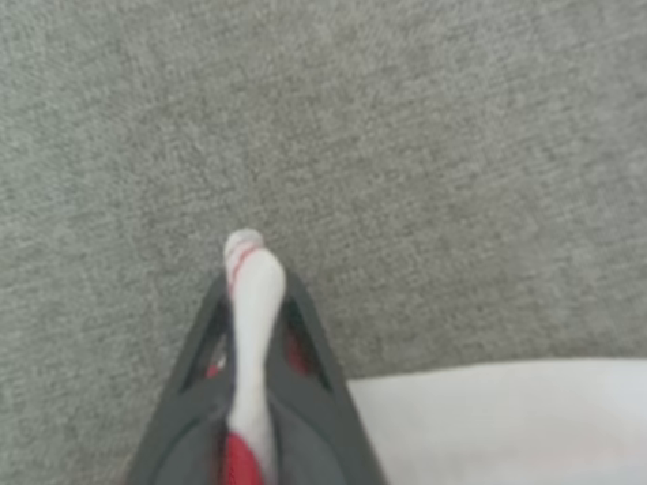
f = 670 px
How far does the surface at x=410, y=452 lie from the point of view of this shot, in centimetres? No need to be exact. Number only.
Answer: 10
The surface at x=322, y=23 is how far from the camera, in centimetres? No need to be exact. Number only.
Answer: 11
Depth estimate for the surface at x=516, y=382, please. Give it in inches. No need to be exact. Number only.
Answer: 4
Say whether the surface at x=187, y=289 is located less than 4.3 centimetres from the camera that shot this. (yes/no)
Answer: No.
